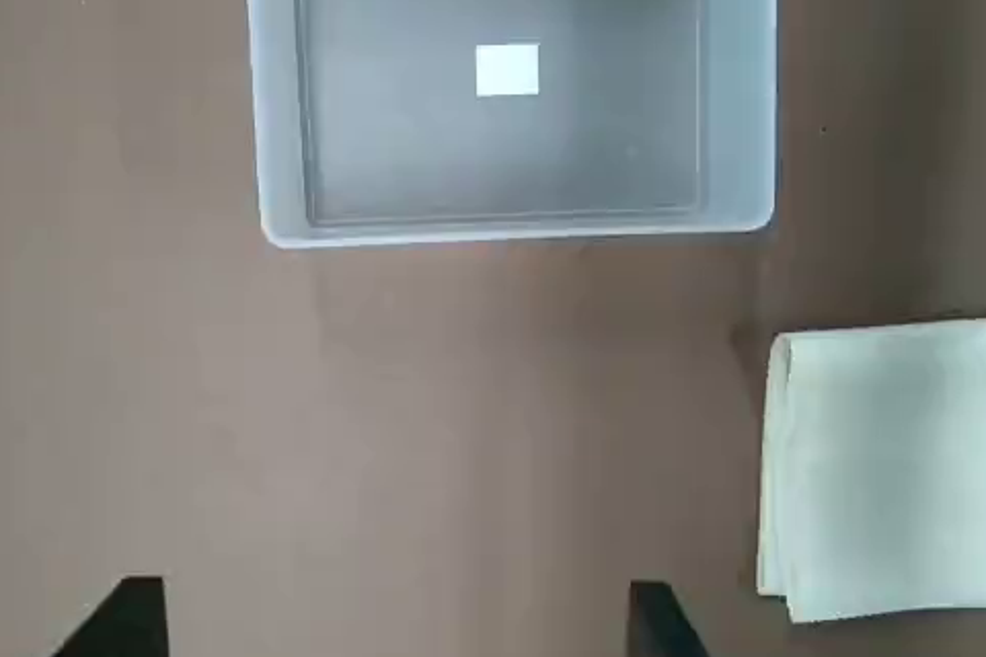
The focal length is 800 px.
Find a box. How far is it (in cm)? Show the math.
Position in the image: (280, 60)
Edges: (250, 46), (776, 26)
Span in pixels = sqrt((776 - 250)^2 + (46 - 26)^2) = 526 px
Physical span ≈ 32.5 cm
Depth = focal length * physical span / span in pixels = 800 * 32.5 / 526 = 49.4 cm
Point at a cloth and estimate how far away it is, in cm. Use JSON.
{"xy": [935, 458], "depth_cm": 60.5}
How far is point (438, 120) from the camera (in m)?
0.59
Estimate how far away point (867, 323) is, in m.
0.61
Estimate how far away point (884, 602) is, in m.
0.62
